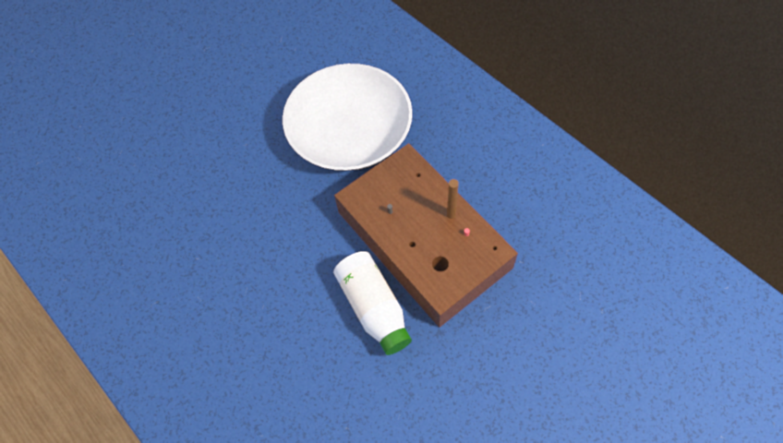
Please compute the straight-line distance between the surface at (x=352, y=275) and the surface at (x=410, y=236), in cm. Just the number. 7
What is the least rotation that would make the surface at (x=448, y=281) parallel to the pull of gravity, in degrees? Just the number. 90
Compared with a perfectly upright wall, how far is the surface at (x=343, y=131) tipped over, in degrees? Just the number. 90
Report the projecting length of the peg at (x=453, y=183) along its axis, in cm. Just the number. 7
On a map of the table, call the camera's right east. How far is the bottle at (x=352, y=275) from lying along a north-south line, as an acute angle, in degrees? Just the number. 24
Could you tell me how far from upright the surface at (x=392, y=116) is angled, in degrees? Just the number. 49
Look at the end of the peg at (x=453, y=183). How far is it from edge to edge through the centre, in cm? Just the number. 1
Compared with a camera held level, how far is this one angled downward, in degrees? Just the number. 63
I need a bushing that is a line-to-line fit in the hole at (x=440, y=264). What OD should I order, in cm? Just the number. 2
